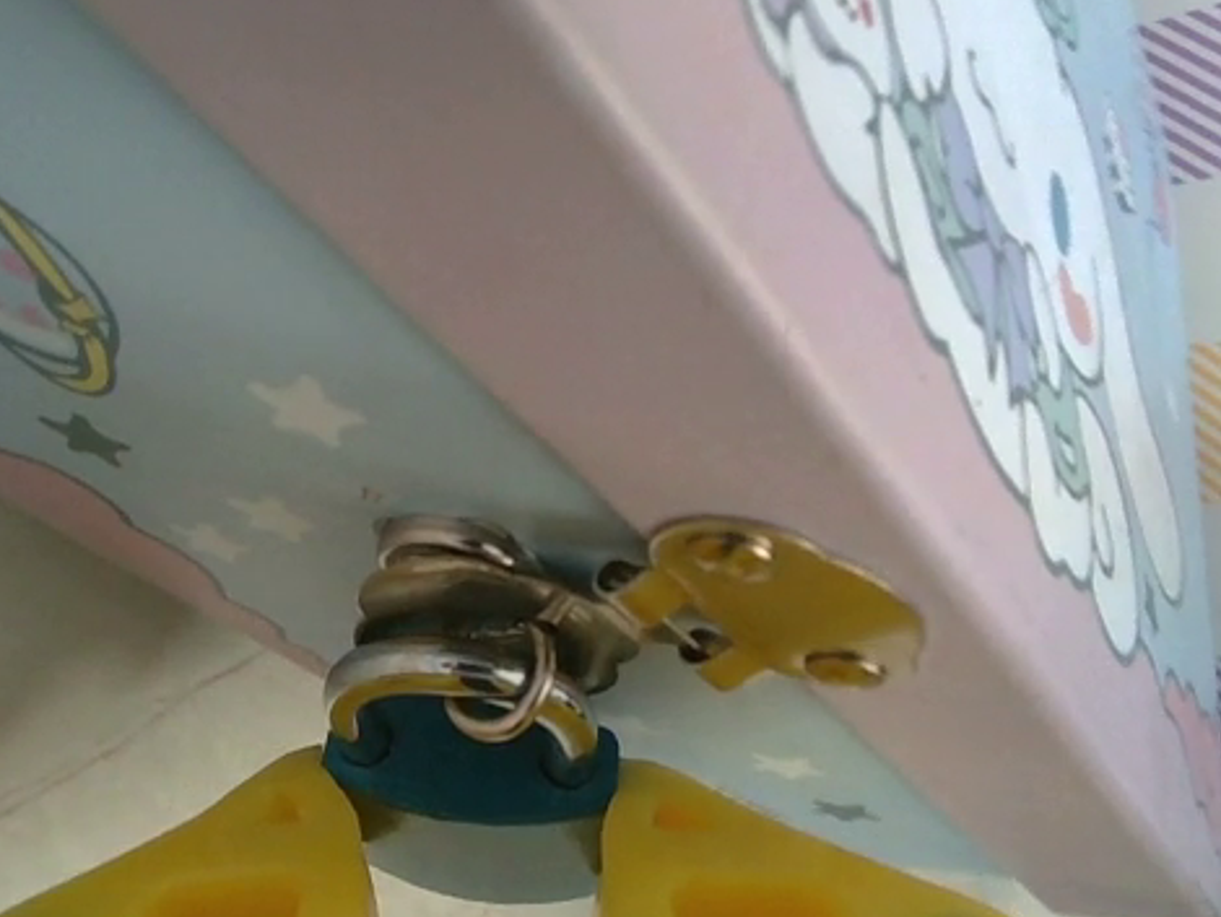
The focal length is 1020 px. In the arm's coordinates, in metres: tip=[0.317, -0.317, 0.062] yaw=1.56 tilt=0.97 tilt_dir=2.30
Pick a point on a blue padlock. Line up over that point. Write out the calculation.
Blue padlock: pixel (455, 754)
Going straight down, the gripper lands at: (223, 768)
Gap right in the picture ≈ -0.012 m (measured in the arm's xy plane; from this camera angle, the point appears right of the landing spot)
Gap up in the picture ≈ 0.009 m
Picture right, in the arm's axes = (cos(yaw), sin(yaw)) = (cos(1.56), sin(1.56)) = (0.011, 1.000)
Picture up, in the arm's axes = (-sin(yaw), cos(yaw)) = (-1.000, 0.011)
Move = gap right · picture right + gap up · picture up = -0.012 · (0.011, 1.000) + 0.009 · (-1.000, 0.011) = (-0.009, -0.012) m
New position = tip + move = (0.317, -0.317) + (-0.009, -0.012) = (0.308, -0.329) m
Distance to move = √((-0.009)² + (-0.012)²) = 0.015 m
Lined up before moving (within 0.02 m)? 0.015 < 0.02, so yes
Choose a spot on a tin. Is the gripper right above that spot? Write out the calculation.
Tin: pixel (440, 175)
Going straight down, the gripper lands at: (223, 768)
Gap right in the picture ≈ -0.038 m (measured in the arm's xy plane; from this camera angle, the point appears right of the landing spot)
Gap up in the picture ≈ 0.042 m
Picture right, in the arm's axes = (cos(yaw), sin(yaw)) = (cos(1.56), sin(1.56)) = (0.011, 1.000)
Picture up, in the arm's axes = (-sin(yaw), cos(yaw)) = (-1.000, 0.011)
Move = gap right · picture right + gap up · picture up = -0.038 · (0.011, 1.000) + 0.042 · (-1.000, 0.011) = (-0.042, -0.038) m
New position = tip + move = (0.317, -0.317) + (-0.042, -0.038) = (0.275, -0.355) m
Distance to move = √((-0.042)² + (-0.038)²) = 0.057 m
Lined up (within 0.02 m)? 0.057 ≥ 0.02, so no
